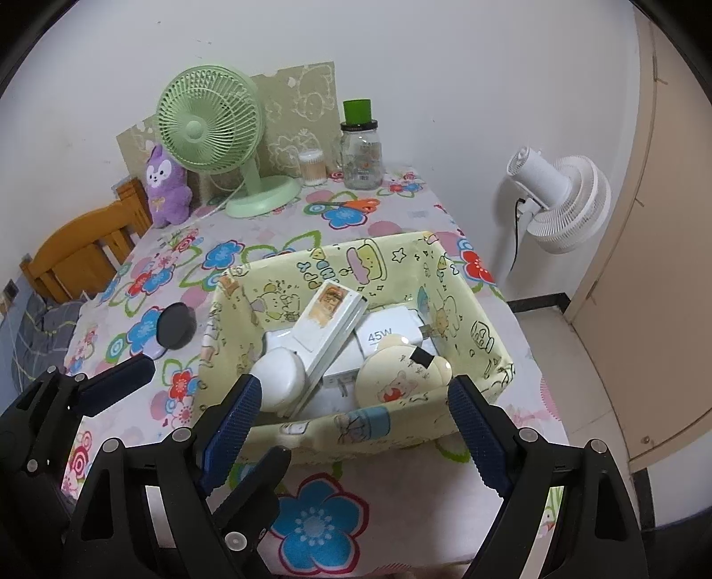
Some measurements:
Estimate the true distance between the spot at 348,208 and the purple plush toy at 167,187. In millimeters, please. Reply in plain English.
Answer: Estimated: 435 millimetres.
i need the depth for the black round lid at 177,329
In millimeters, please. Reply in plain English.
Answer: Around 294 millimetres.
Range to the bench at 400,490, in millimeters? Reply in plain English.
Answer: About 180 millimetres from the camera.
